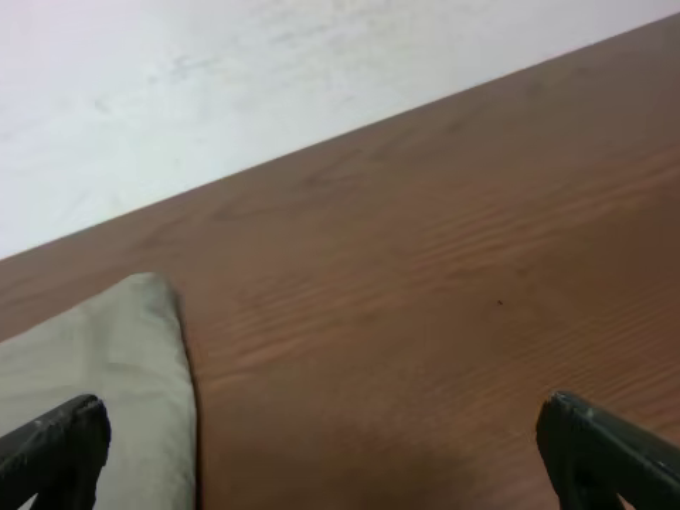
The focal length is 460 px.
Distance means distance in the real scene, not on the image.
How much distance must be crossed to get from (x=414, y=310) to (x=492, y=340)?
0.198ft

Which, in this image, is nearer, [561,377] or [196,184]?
[561,377]

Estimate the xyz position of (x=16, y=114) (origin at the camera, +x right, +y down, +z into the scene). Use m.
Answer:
(-0.353, -0.154, 0.486)

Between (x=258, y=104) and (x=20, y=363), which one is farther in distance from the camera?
(x=258, y=104)

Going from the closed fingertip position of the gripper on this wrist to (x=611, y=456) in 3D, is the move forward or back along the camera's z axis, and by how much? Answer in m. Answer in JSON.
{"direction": "back", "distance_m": 0.021}

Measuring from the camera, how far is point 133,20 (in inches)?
19.13

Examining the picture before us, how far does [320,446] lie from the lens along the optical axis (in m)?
0.271

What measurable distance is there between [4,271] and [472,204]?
533 mm

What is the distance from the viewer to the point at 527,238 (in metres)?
0.386

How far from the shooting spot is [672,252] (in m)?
0.340

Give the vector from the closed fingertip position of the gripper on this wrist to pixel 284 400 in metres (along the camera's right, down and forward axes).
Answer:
(-0.033, 0.062, 0.207)

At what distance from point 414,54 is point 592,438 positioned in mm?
631

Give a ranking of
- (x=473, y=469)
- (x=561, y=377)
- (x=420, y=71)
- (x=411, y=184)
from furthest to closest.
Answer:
(x=420, y=71) → (x=411, y=184) → (x=561, y=377) → (x=473, y=469)

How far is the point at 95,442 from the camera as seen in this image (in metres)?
0.089

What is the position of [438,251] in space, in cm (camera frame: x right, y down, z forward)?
(8.3, -0.3, 39.5)

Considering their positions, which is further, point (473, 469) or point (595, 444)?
point (473, 469)

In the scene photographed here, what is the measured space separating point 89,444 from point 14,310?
0.464 metres

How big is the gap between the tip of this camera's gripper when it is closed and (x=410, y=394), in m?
0.206

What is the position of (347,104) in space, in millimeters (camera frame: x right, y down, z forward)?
(10, -205, 627)

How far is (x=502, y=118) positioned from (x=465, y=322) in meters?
0.357

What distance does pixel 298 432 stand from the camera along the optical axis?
0.920 feet

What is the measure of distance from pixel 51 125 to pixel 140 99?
10.2 centimetres

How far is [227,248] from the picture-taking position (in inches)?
18.37

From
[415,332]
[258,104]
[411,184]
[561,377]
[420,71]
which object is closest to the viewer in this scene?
[561,377]

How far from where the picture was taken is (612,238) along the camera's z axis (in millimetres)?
365

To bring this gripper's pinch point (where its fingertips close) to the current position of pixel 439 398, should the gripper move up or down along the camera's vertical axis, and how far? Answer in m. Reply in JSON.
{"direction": "down", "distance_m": 0.053}

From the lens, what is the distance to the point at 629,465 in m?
0.071
